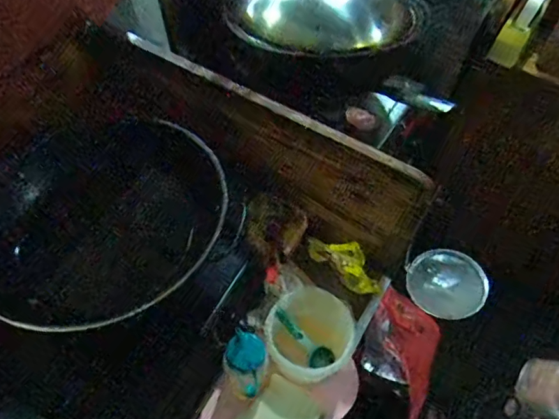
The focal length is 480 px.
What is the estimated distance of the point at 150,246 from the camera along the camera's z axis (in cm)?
71.7

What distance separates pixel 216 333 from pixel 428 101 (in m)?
0.455

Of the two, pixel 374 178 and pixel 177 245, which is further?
pixel 177 245

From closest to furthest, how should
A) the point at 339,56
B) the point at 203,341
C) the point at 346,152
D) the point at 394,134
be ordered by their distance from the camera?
the point at 346,152, the point at 203,341, the point at 339,56, the point at 394,134

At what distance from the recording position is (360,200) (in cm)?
68.7

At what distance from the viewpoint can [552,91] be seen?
91.8cm

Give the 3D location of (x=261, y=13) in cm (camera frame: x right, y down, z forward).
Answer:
(-3.0, -32.6, 79.4)

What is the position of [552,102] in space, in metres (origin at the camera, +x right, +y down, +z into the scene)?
(0.533, -0.209, 0.929)

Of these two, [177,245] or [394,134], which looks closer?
[177,245]

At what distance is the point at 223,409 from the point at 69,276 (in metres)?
0.286

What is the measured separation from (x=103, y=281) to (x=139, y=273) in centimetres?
5.2

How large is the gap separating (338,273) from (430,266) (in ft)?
0.475

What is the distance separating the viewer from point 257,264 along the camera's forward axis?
73.0 centimetres

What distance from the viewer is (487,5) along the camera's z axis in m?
0.891

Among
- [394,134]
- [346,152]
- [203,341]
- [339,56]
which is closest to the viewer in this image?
[346,152]

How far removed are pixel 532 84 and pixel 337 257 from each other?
54.6 centimetres

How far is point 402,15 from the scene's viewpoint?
80.6cm

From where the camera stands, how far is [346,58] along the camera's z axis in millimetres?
756

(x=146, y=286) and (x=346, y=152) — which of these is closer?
(x=346, y=152)

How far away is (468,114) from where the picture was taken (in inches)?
40.20

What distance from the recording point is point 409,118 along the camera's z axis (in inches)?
36.64

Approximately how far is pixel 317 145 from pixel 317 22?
0.777 ft

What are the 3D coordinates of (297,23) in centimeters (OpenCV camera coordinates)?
(2.9, -29.3, 75.5)
